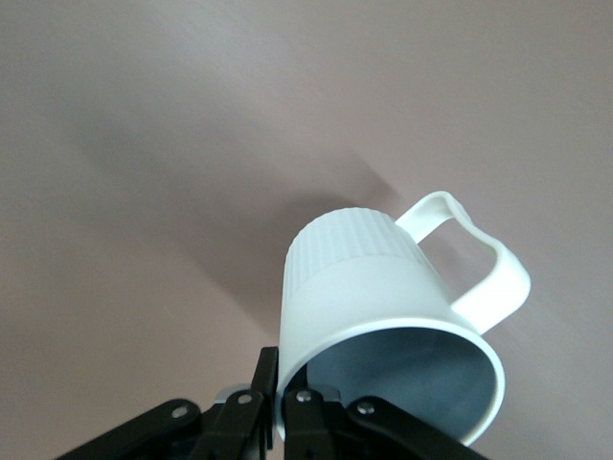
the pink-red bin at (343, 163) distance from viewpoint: Pink-red bin not visible.
